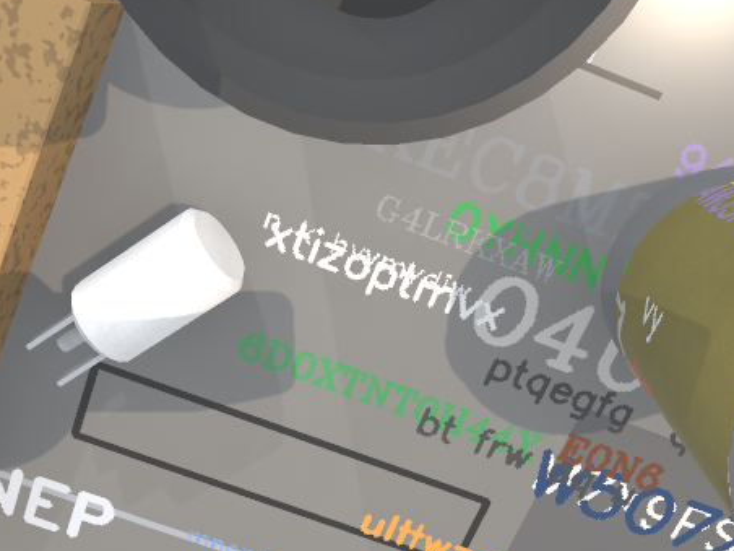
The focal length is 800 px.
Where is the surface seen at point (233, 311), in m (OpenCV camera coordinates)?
(-0.038, 0.010, 0.228)

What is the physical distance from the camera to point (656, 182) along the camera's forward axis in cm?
21.4

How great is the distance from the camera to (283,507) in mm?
249

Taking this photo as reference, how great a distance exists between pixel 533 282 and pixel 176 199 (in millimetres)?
101

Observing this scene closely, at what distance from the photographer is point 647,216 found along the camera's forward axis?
20.9 cm

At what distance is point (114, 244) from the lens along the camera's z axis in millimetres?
222

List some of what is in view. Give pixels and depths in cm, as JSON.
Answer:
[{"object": "charger", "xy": [150, 291], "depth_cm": 19.6}]

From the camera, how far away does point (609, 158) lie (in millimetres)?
212

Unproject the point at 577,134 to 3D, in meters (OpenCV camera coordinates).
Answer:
(0.055, -0.037, 0.210)

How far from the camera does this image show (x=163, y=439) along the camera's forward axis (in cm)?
24.2

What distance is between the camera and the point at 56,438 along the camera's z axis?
0.794 ft

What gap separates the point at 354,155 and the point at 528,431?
97mm

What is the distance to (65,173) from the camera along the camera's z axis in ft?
0.71
